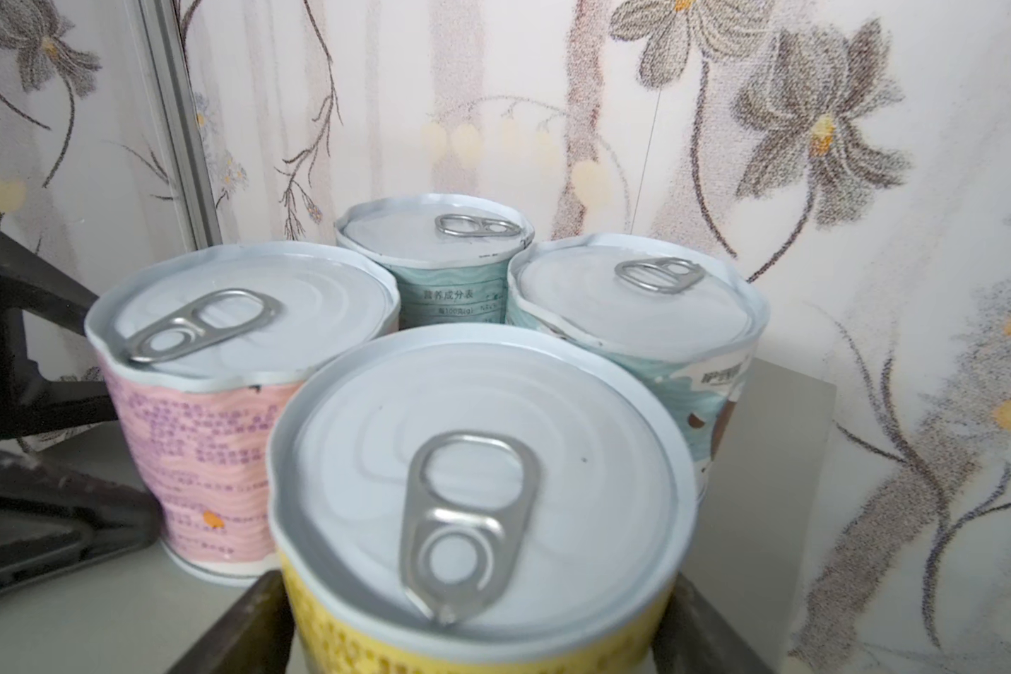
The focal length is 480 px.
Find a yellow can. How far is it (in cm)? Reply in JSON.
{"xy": [480, 465], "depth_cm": 8.4}
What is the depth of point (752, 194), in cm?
30.9
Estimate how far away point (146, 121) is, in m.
0.617
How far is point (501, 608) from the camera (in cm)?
6.4
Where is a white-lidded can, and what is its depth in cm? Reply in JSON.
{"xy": [212, 333], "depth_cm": 11.5}
